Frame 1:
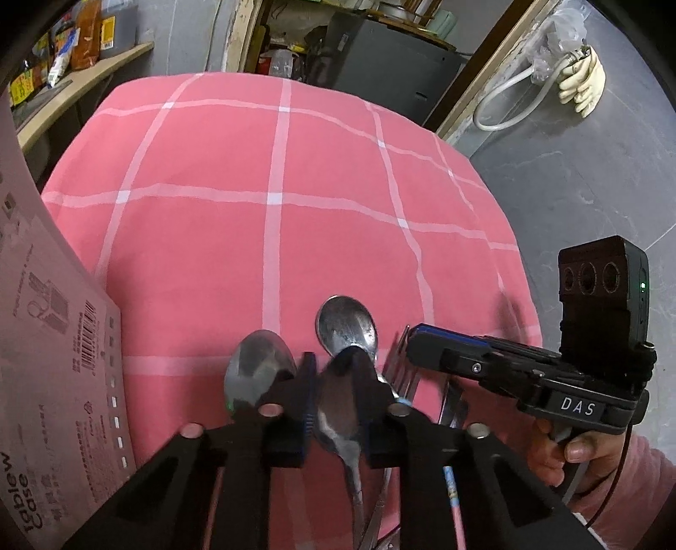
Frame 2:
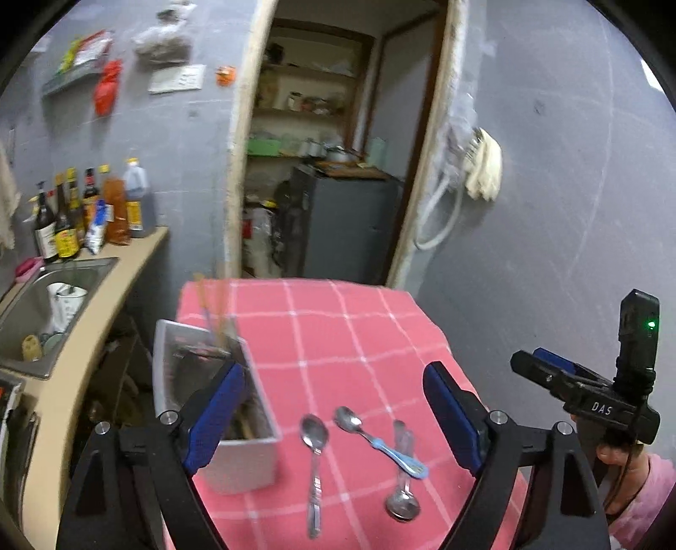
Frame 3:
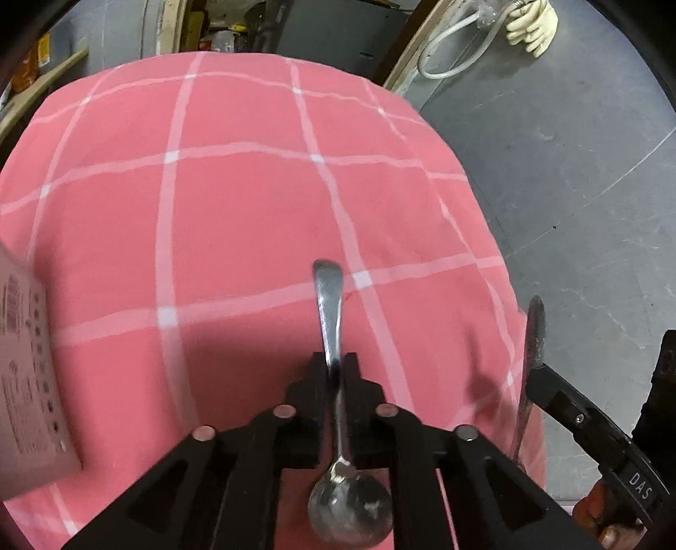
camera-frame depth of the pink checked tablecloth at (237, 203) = 13.2 cm
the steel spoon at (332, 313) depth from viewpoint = 13.1 cm
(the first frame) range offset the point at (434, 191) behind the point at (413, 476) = 18.1 cm
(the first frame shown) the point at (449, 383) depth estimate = 15.1 cm
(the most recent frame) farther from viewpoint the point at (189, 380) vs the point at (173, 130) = the point at (173, 130)
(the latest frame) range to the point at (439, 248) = 17.8 cm
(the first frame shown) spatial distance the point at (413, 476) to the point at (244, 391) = 7.8 cm
